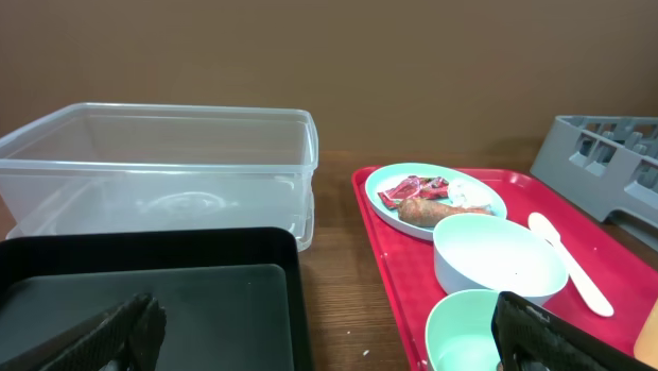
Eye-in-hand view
* **pixel <330, 246> distance from viewpoint (inches):** 15
* **pixel <96, 86> distance from viewpoint (inches):** 22
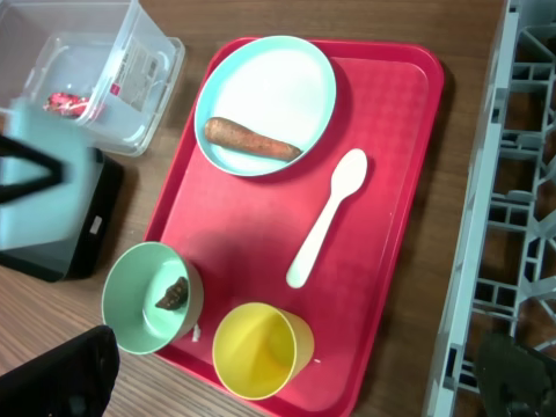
* **pixel <375, 146> distance from viewpoint (inches):** 16
* **pixel <440, 379> distance from viewpoint (inches):** 9
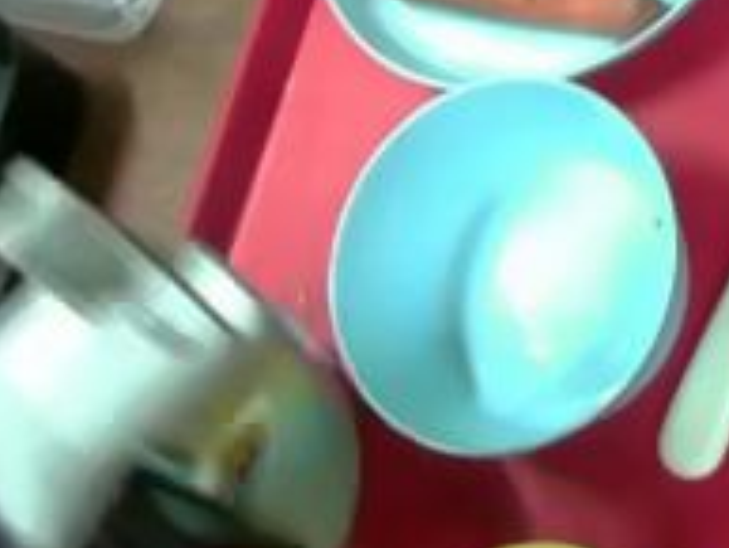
* **pixel <613, 202> distance from viewpoint (inches):** 16
* **pixel <24, 360> distance from viewpoint (inches):** 12
